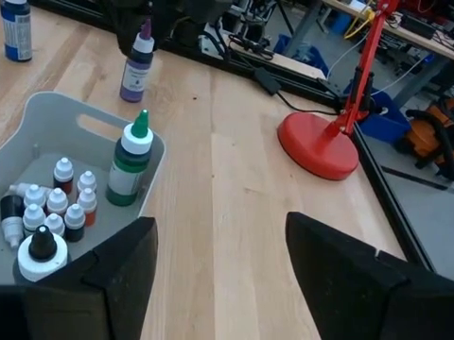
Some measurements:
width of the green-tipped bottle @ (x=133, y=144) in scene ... 3 centimetres
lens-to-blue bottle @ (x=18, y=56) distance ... 42 centimetres
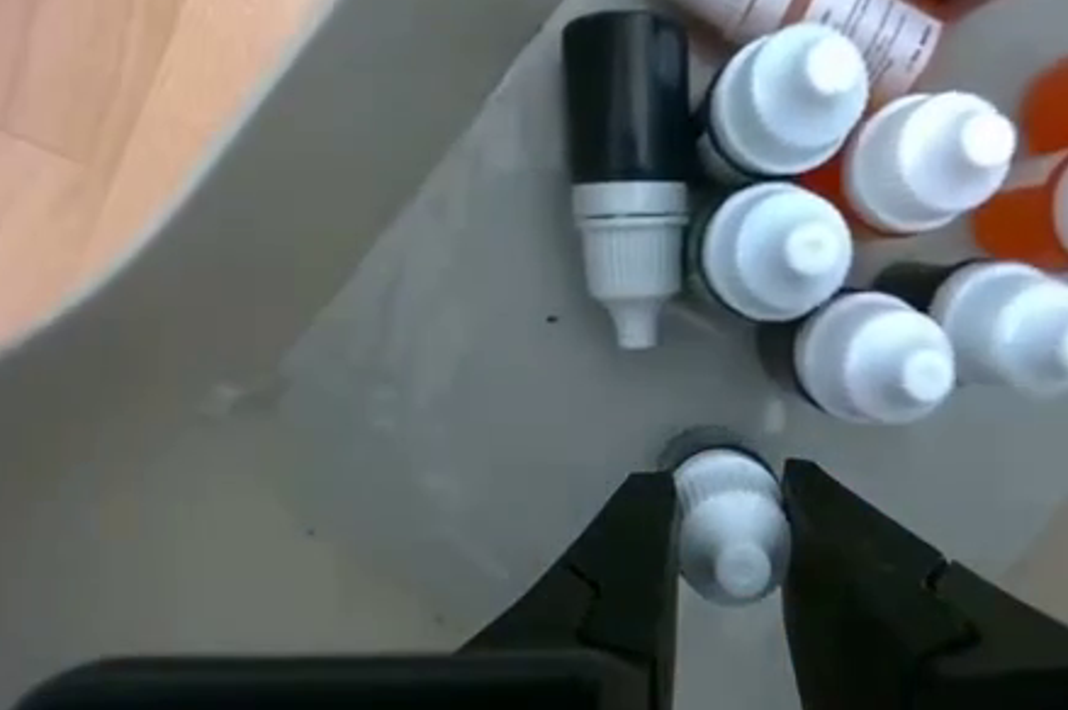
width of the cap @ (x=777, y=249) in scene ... 2 centimetres
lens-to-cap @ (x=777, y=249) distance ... 9 centimetres
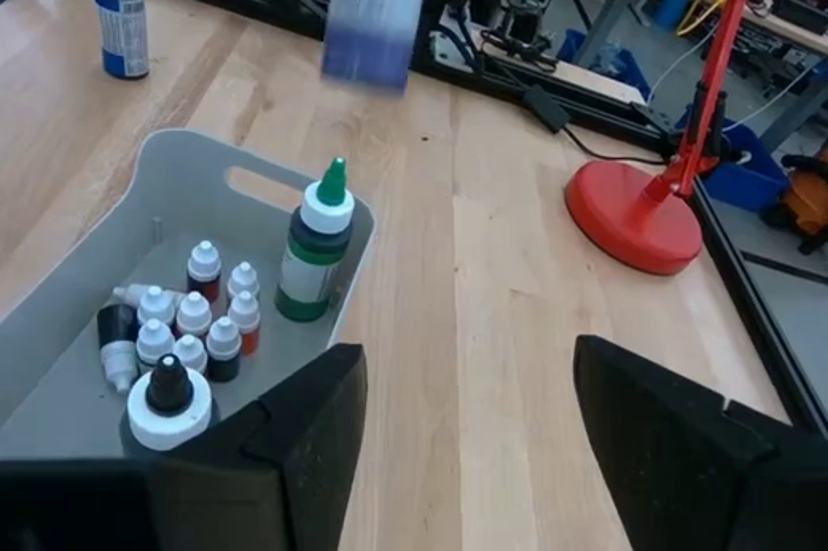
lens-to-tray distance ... 24 centimetres
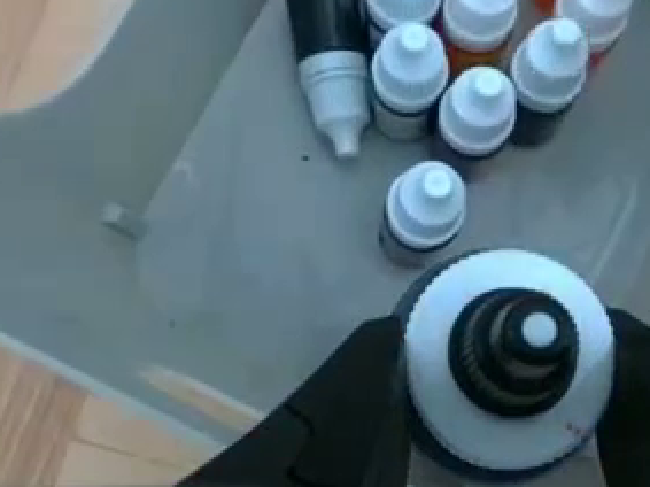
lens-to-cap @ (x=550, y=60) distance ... 16 centimetres
